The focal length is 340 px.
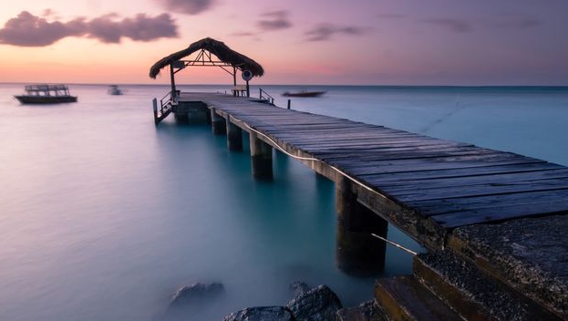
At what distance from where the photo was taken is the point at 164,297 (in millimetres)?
4242

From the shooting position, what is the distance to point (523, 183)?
9.12 ft

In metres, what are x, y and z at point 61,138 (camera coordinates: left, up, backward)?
(11.34, 1.14, -17.42)

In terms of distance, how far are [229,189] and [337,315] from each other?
688 centimetres

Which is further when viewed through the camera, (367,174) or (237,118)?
(237,118)

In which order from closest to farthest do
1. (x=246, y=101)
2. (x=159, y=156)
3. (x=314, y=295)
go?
(x=314, y=295)
(x=159, y=156)
(x=246, y=101)

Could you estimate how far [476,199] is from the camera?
2.39m

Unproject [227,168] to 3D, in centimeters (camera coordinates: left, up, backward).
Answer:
(179, -24, -1078)

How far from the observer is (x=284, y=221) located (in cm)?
665

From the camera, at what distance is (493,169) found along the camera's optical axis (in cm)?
330

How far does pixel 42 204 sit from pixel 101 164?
424 centimetres

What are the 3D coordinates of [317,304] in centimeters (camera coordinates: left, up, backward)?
(-35, -147, -346)

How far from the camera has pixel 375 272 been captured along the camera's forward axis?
13.6ft

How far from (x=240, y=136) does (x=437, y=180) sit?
33.6ft

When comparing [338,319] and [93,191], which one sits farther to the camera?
[93,191]

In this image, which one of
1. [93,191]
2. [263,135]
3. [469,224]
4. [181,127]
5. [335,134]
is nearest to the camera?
[469,224]

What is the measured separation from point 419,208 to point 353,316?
81 cm

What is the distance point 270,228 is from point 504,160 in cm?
401

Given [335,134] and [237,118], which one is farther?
[237,118]

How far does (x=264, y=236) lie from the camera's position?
604 cm

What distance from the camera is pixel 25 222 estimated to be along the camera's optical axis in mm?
6665

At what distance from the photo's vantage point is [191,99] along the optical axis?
19693 mm

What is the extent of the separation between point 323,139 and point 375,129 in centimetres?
160
